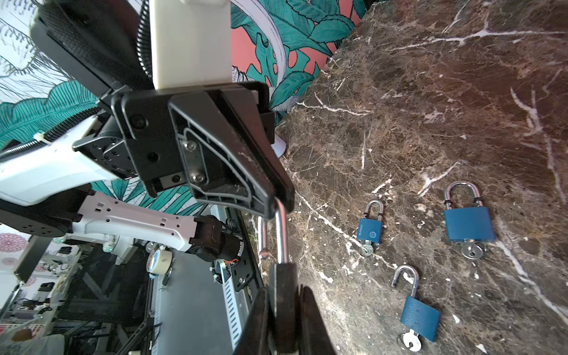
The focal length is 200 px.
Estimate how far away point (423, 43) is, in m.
0.43
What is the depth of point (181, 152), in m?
0.12
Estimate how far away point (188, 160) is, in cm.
12.4
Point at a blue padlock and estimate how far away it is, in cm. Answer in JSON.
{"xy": [369, 232], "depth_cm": 33.3}
